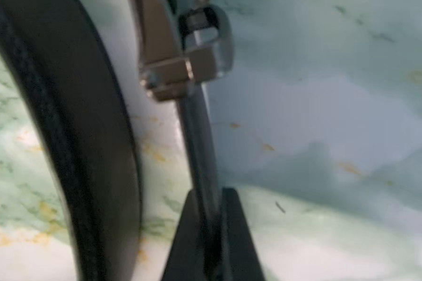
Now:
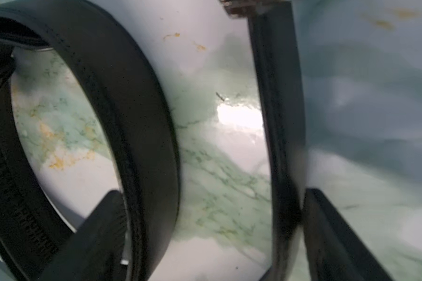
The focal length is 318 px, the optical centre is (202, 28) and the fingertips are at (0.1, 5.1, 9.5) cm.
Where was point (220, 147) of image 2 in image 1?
[267, 262]
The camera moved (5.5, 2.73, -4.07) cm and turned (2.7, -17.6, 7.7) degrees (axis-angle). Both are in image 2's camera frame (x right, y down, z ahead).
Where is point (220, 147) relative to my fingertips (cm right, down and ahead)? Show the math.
Same point in image 1: (267, 262)
Lens distortion: small
With the camera's turn undone = (267, 262) rotated by (-2.7, 17.6, -7.7) degrees = (424, 302)
Disparity in x = 424 - 220 = 204 px
Pixels from centre = 424 - 202 = 222 px
Depth = (focal length * move right - pixels from centre * move ahead) / disparity = (318 * 5.5 - 222 * (-4.07)) / 204 = (1749 - (-903.54)) / 204 = 2652.54 / 204 = 13.0 cm
Right of the camera ≈ 0.8 cm
Down from the camera ≈ 4.6 cm
From the fingertips = (right, down, depth) - fingertips = (0.8, 4.6, 13.0) - (0.1, 5.1, 9.5) = (0.7, -0.5, 3.5) cm
Between the fingers? no
